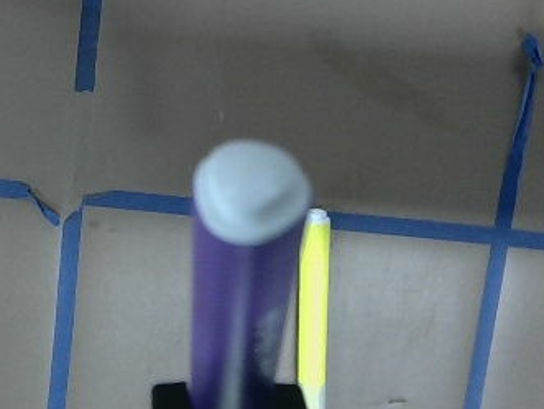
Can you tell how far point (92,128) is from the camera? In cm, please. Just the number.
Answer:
39.3
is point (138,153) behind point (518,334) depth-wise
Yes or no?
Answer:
no
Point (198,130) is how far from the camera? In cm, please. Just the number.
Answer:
40.3
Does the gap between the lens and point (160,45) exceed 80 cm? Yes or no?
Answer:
no
